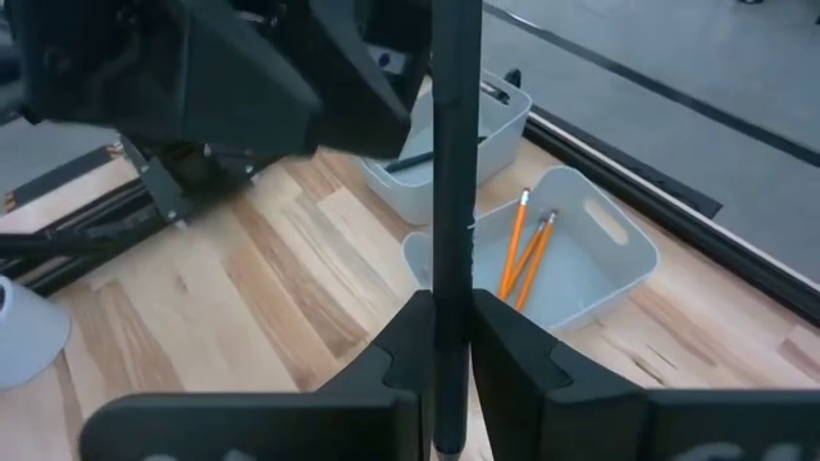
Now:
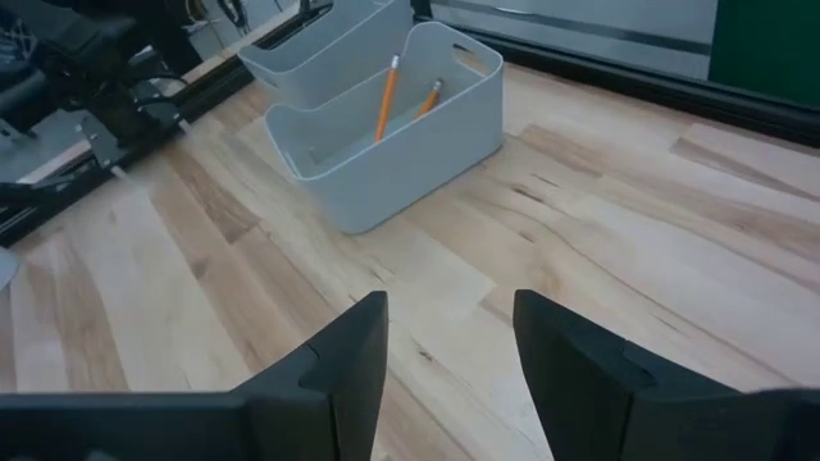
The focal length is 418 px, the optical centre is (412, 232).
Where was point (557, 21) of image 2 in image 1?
[567, 43]
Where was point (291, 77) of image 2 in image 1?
[413, 188]
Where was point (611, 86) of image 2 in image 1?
[719, 260]
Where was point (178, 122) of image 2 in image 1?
[251, 176]
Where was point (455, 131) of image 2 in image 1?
[599, 309]
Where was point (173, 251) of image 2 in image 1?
[268, 351]
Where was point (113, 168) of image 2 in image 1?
[178, 221]
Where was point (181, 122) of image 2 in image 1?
[253, 176]
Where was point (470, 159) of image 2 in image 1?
[593, 319]
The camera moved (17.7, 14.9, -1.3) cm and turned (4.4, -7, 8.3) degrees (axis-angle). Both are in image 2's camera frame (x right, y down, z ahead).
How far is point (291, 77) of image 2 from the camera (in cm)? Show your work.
Same point in image 1: (413, 188)
Lens distortion: small
Without the rotation = (413, 188) rotated by (-4.4, 7, -8.3) degrees = (460, 217)
Disparity in x = 460 - 291 = 169 px
Pixels from centre = 460 - 412 = 48 px
Depth = (focal length * move right - pixels from centre * move ahead) / disparity = (418 * 17.7 - 48 * (-1.3)) / 169 = (7398.6 - (-62.4)) / 169 = 7461 / 169 = 44.1 cm
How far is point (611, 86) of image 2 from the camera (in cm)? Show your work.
Same point in image 1: (719, 260)
Lens distortion: small
Without the rotation = (719, 260) rotated by (-4.4, 7, -8.3) degrees = (811, 243)
Disparity in x = 811 - 611 = 200 px
Pixels from centre = 811 - 412 = 399 px
Depth = (focal length * move right - pixels from centre * move ahead) / disparity = (418 * 17.7 - 399 * (-1.3)) / 200 = (7398.6 - (-518.7)) / 200 = 7917.3 / 200 = 39.6 cm
